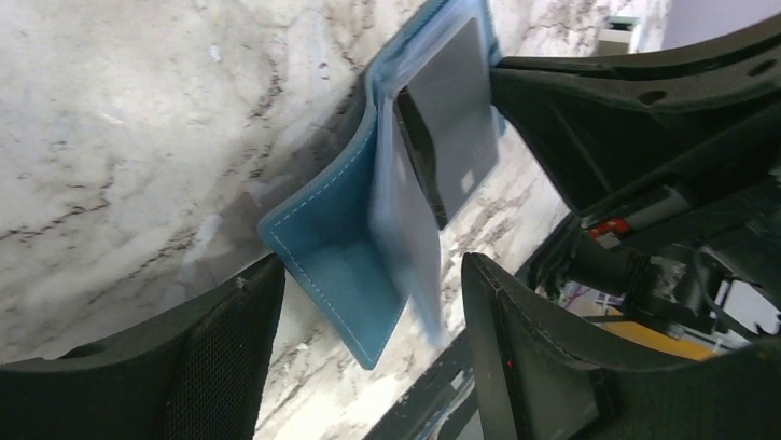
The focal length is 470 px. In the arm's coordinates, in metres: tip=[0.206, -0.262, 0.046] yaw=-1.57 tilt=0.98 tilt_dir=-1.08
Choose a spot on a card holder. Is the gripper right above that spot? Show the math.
Card holder: pixel (348, 269)
Going straight down, the gripper lands at: (325, 241)
Error right in the picture ~ 0.009 m
Error up in the picture ~ -0.016 m
Picture right, in the arm's axes = (cos(yaw), sin(yaw)) = (cos(-1.57), sin(-1.57)) = (0.001, -1.000)
Picture up, in the arm's axes = (-sin(yaw), cos(yaw)) = (1.000, 0.001)
Move = error right * picture right + error up * picture up = 0.009 * (0.001, -1.000) + (-0.016) * (1.000, 0.001) = (-0.016, -0.009) m
New position = tip + move = (0.206, -0.262) + (-0.016, -0.009) = (0.190, -0.271) m
Distance to move = sqrt((-0.016)**2 + (-0.009)**2) = 0.018 m
Lined up (within 0.02 m)? 0.018 < 0.02, so yes
